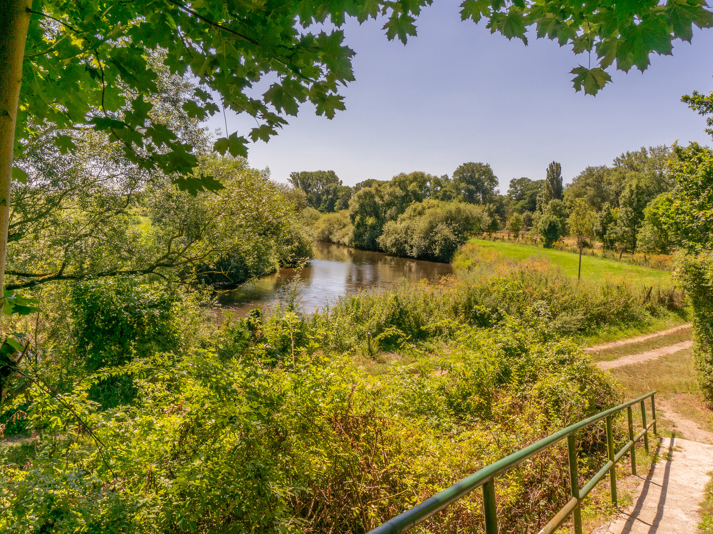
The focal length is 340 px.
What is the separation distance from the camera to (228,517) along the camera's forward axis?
2.54m

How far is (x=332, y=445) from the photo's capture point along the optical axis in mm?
3019

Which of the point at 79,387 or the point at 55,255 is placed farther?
the point at 55,255

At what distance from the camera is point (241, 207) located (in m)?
13.9

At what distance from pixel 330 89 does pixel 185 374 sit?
2.73 meters

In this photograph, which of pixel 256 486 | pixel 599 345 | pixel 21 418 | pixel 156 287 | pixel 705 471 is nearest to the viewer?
pixel 256 486

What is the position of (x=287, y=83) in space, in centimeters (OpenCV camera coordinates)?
(-39, -107, 206)

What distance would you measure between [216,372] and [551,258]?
32.9 m

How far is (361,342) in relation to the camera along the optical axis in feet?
39.8

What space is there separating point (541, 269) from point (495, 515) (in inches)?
672

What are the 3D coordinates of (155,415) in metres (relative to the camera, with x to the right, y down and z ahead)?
(-1.74, 1.30, 3.18)

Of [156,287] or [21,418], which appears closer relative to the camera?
[21,418]

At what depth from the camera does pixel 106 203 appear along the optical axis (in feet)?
31.6

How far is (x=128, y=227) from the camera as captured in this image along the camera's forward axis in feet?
33.9

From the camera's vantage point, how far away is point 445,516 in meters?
2.95

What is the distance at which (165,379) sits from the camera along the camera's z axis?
12.3ft

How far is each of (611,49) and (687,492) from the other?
5.41 metres

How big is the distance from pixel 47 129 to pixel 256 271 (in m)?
18.6

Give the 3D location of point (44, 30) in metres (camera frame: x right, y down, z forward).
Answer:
(-1.74, -1.33, 2.09)

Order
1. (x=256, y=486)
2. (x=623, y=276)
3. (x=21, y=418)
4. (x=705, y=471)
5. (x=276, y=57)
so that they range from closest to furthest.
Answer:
(x=276, y=57)
(x=256, y=486)
(x=705, y=471)
(x=21, y=418)
(x=623, y=276)

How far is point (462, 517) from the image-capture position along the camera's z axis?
2.97m

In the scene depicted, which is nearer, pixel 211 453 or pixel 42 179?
pixel 211 453

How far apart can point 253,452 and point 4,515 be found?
1.38 meters
